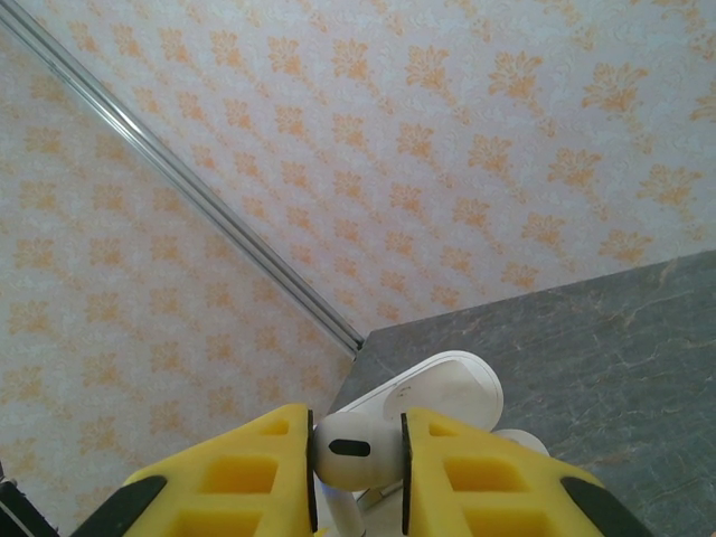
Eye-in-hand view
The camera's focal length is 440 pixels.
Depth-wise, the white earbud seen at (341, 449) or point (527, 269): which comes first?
That's the white earbud seen at (341, 449).
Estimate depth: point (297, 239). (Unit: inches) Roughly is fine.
Depth: 32 in.
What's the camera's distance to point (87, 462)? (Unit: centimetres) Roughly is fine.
62 cm.
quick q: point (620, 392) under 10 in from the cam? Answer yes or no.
no
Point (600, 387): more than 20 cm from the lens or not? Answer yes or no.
yes
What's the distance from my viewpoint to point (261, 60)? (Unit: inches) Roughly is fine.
Estimated at 23 in.
